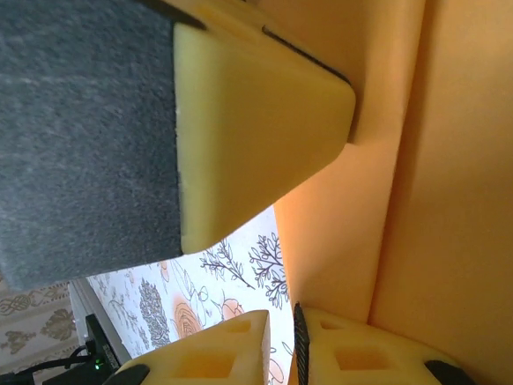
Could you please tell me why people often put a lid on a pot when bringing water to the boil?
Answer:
A lid keeps the heat in, so the water boils sooner and less energy is used.
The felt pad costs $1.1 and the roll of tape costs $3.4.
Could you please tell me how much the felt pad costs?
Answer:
$1.1
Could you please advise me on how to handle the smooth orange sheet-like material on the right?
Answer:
Please hold it gently by an edge and avoid pulling hard, so that it doesn't crease or tear.
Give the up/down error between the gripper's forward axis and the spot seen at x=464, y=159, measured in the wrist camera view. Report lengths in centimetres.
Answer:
Target offset 5.3 centimeters up.
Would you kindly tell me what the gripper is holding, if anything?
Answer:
The gripper doesn't appear to be holding anything, as there is a gap between its jaws, though it is close to the orange material.
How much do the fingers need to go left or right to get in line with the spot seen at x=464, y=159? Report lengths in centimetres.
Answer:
Around 2.9 centimeters right.
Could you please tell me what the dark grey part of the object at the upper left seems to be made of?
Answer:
Felt or a similar fuzzy material
